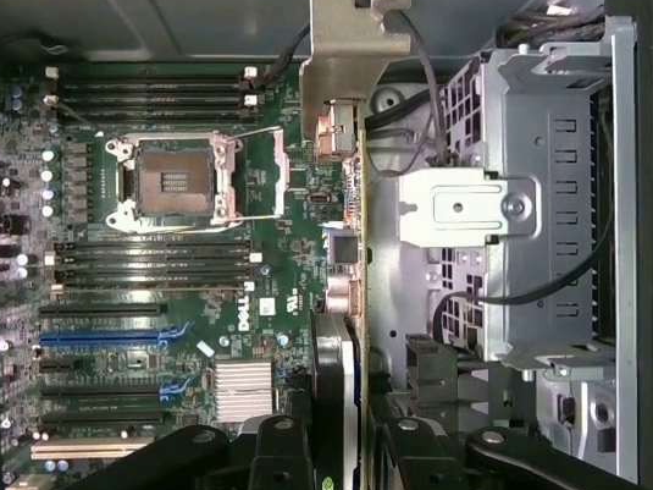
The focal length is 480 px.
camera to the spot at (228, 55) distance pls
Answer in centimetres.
35.4 centimetres.
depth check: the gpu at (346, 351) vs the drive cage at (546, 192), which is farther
The drive cage.
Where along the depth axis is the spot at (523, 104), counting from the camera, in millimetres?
296 millimetres.
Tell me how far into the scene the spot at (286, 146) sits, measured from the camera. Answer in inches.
14.4 inches.
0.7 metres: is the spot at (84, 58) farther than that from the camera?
Nope.
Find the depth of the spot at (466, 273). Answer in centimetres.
32.8 centimetres.
